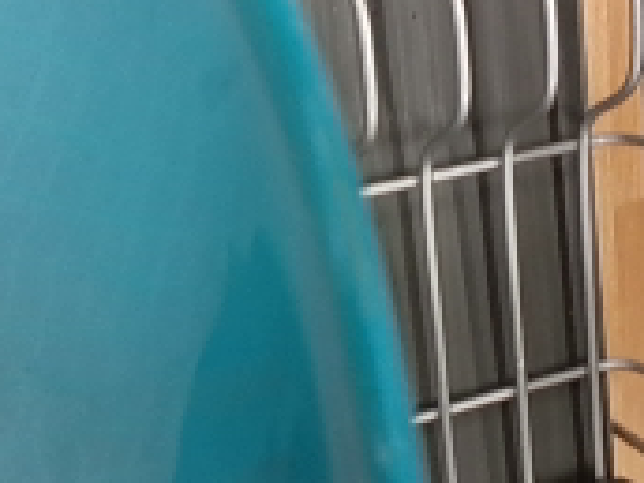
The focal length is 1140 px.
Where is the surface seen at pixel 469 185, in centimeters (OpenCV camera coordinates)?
(5.2, -2.0, 39.9)

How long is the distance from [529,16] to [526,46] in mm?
10

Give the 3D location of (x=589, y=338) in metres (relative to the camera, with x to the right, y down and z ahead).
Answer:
(0.100, 0.036, 0.427)

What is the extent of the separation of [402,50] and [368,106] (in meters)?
0.050

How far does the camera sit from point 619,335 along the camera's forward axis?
17.02 inches

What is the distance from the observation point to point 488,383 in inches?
16.51

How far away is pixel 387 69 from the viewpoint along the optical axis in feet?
1.247

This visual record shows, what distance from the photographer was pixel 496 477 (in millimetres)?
428

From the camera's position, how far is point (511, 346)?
0.419 meters

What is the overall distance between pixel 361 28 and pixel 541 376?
0.165m

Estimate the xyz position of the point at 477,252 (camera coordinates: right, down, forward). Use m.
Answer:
(0.055, 0.004, 0.406)

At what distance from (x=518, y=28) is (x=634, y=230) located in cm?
9.1

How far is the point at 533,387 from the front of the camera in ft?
1.392

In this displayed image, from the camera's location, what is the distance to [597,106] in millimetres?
387

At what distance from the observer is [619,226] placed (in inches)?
16.66

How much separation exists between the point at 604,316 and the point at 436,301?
72 mm

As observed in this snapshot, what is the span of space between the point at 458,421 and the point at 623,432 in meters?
0.068

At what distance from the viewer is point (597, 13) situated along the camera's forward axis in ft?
1.318
